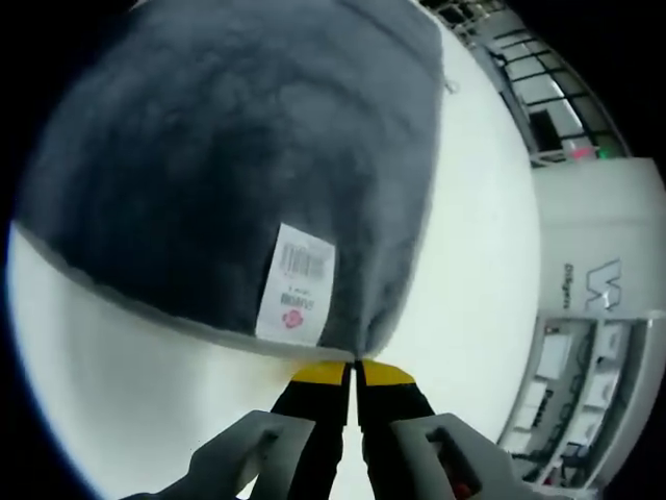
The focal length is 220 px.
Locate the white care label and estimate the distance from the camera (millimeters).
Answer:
(298,284), 102 millimeters

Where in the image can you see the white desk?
(125, 375)

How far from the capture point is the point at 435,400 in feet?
0.557

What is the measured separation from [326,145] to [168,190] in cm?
8.7

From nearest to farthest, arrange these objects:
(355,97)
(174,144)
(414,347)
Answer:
1. (174,144)
2. (355,97)
3. (414,347)

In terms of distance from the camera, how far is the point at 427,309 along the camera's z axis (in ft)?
0.514

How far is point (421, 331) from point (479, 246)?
0.129 m

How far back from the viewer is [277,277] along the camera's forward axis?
3.83 inches

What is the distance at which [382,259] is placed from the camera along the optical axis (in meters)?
0.132

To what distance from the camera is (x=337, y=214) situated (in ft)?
0.380

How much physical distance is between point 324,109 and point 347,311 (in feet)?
0.396

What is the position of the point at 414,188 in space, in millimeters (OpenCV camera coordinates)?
(50, -54, 152)

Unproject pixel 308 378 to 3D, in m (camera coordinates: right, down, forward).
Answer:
(-0.016, 0.050, 0.083)

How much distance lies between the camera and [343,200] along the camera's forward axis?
0.118m

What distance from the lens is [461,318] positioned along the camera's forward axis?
18.8cm

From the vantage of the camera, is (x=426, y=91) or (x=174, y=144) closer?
(x=174, y=144)

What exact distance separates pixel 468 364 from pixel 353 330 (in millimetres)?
181

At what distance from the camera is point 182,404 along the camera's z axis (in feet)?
0.216

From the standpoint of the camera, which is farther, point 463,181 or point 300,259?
point 463,181
